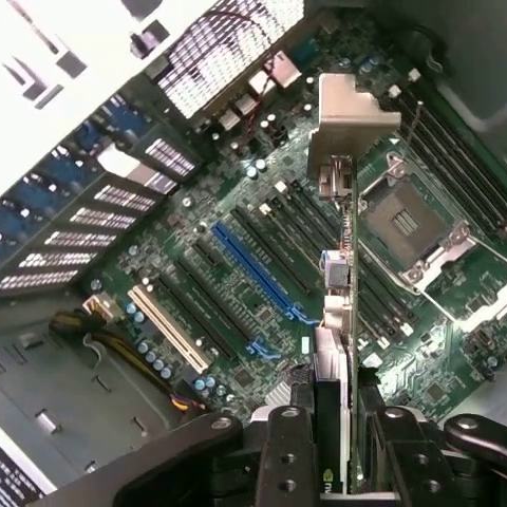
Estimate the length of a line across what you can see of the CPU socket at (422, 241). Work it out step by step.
Actual size ≈ 13.9 cm
Edge pixels: (368, 188), (501, 317)
Apparent size = √((501 - 368)² + (317 - 188)²) = 185 px
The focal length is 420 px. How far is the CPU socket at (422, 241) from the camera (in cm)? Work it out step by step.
Distance from the camera = focal length · actual size / apparent size = 420 · 13.9 / 185 = 31.6 cm
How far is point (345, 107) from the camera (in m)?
0.118
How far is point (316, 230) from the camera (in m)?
0.334
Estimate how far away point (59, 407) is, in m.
0.235
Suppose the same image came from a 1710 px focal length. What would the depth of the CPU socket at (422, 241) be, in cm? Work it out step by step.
Distance from the camera = focal length · actual size / apparent size = 1710 · 13.9 / 185 = 128.5 cm
